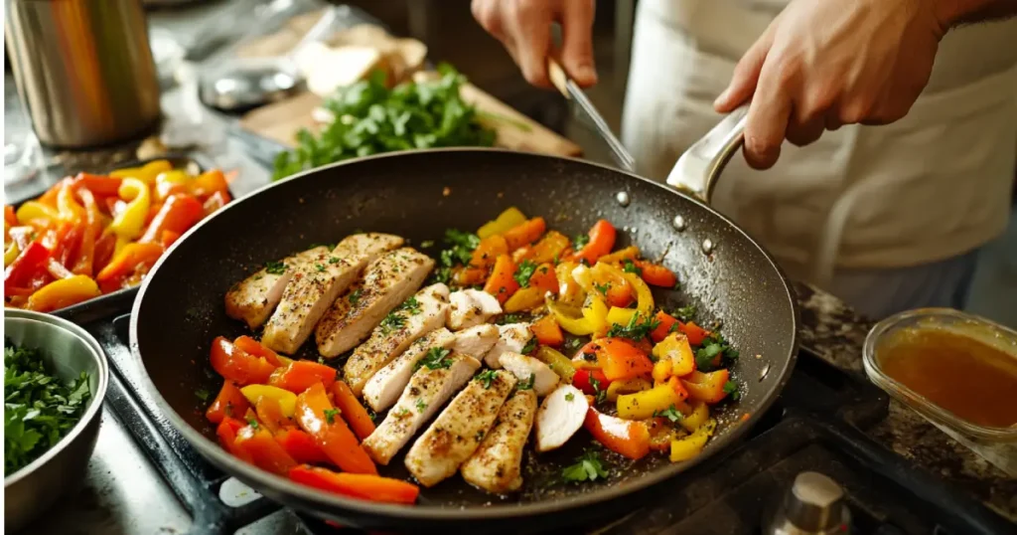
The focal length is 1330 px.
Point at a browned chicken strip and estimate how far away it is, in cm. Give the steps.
Pixel: (322, 288)
Edges: (264, 343), (378, 234)
Size in pixels = √((378 − 264)² + (343 − 234)²) = 158 px
True size ≈ 7.8 cm
Depth = focal length × true size / size in pixels = 1330 × 7.8 / 158 = 65.7 cm
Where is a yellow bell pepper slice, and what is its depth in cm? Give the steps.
Pixel: (64, 293)
Edges: (26, 304), (97, 284)
Size in pixels = √((97 − 26)² + (304 − 284)²) = 74 px
True size ≈ 3.8 cm
Depth = focal length × true size / size in pixels = 1330 × 3.8 / 74 = 68.3 cm
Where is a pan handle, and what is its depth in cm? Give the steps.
Pixel: (709, 156)
Edges: (682, 191), (748, 105)
Size in pixels = √((748 − 682)² + (191 − 105)²) = 108 px
True size ≈ 5.3 cm
Depth = focal length × true size / size in pixels = 1330 × 5.3 / 108 = 65.3 cm
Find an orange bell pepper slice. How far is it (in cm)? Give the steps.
Pixel: (356, 485)
Edges: (290, 473), (418, 494)
Size in pixels = √((418 − 290)² + (494 − 473)²) = 130 px
True size ≈ 5.4 cm
Depth = focal length × true size / size in pixels = 1330 × 5.4 / 130 = 55.2 cm
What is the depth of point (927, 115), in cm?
72.0
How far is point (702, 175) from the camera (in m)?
0.650
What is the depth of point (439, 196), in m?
0.730
